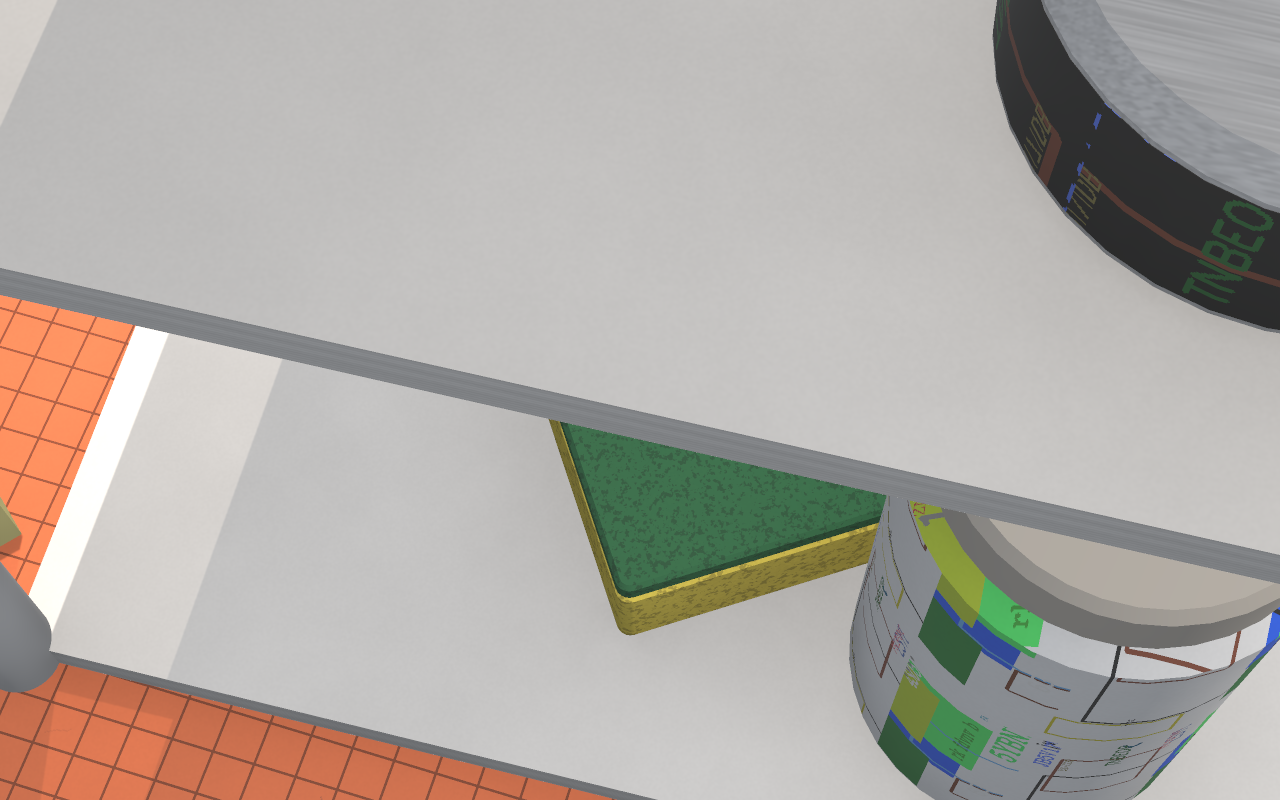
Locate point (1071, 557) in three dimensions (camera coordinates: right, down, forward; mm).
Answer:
(67, 25, 316)

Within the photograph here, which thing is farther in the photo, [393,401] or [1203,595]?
[393,401]

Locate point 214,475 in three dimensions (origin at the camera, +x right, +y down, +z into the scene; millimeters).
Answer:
(-98, 17, 465)

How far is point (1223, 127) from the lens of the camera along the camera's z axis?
0.232m

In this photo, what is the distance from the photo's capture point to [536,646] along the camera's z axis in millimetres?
447

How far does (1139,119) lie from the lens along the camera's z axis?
23.6 cm

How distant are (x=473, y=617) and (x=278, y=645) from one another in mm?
43

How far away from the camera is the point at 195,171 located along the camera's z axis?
10.66 inches

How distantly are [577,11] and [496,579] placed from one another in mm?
198

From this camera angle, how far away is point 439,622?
0.450 m

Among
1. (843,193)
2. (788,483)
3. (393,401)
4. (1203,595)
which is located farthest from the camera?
(393,401)

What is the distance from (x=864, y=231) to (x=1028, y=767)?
155mm

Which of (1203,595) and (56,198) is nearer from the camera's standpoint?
(56,198)

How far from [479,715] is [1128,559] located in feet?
0.566

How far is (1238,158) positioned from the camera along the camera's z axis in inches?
9.13

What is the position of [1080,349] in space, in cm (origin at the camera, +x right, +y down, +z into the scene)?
(5.6, -0.6, 25.9)

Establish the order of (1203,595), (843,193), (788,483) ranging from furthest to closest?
(788,483), (1203,595), (843,193)

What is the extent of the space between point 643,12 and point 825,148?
0.108 ft

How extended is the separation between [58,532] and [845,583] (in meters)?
0.178

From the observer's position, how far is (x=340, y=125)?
0.898 ft

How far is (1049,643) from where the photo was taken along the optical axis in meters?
0.330

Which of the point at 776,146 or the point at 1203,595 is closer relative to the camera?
the point at 776,146

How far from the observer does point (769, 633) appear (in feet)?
1.471
